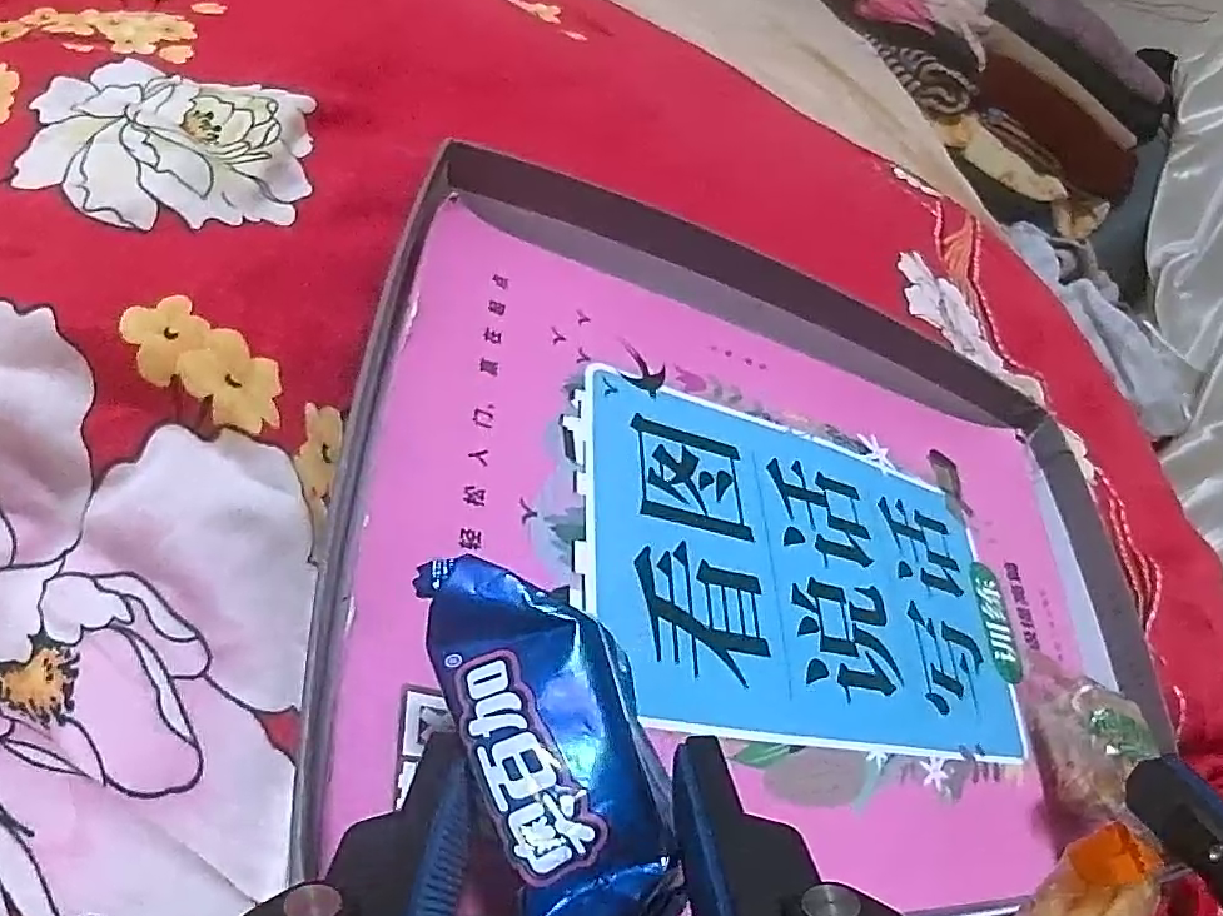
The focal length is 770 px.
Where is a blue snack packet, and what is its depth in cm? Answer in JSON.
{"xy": [553, 753], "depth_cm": 11.1}
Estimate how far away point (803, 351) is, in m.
0.289
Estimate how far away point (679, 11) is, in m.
0.603
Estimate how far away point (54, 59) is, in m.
0.184
